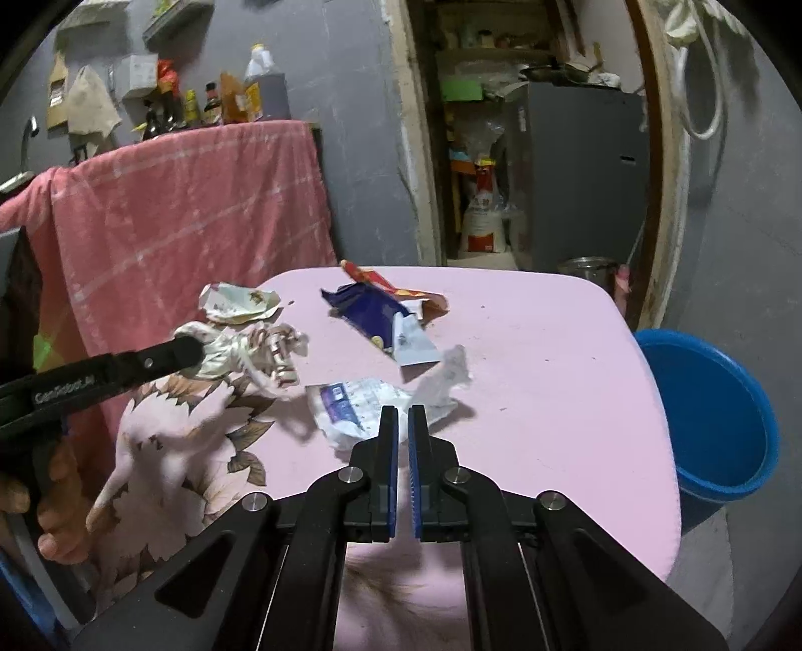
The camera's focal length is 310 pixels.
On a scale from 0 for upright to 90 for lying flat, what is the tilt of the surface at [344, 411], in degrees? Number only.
79
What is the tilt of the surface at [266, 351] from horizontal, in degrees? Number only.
66
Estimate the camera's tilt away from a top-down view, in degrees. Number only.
58
